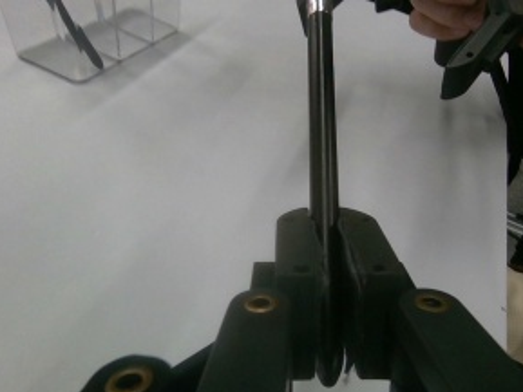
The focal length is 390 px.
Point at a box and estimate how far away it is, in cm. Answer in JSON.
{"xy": [96, 35], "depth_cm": 27.0}
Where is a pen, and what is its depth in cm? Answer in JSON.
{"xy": [321, 116], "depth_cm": 10.9}
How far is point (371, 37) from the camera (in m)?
0.44
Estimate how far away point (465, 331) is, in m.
0.06
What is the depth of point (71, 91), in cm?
27.0
